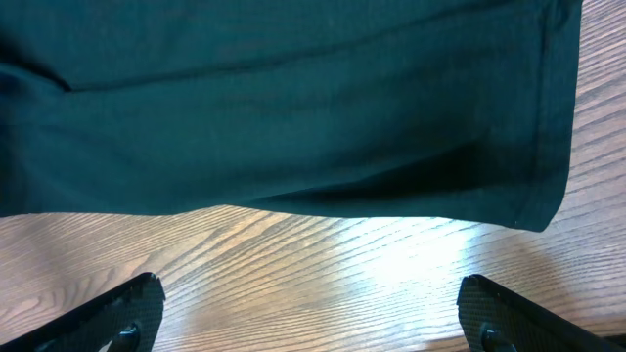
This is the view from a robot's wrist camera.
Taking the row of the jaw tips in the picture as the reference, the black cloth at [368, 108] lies above it.
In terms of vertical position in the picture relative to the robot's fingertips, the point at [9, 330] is further down.
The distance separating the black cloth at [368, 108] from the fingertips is 16.6cm.
